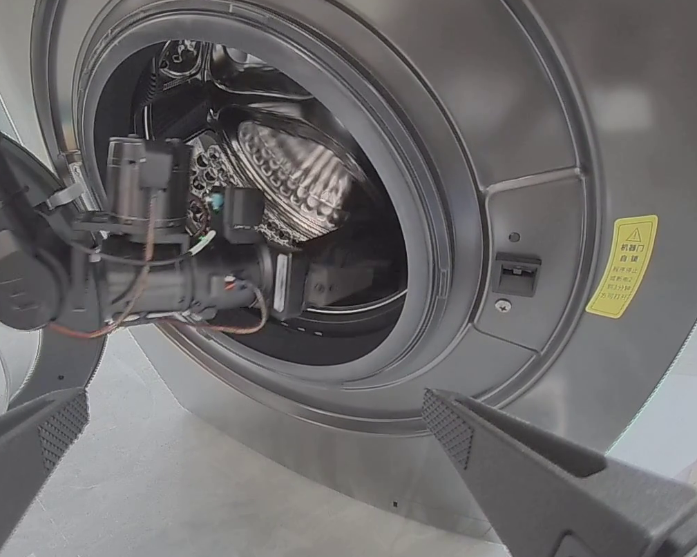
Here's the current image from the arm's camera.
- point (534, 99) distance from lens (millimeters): 119
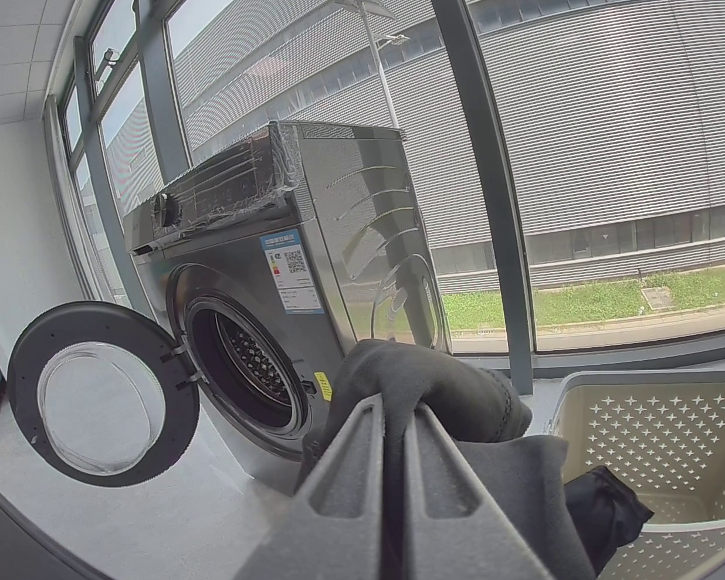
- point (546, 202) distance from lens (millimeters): 738
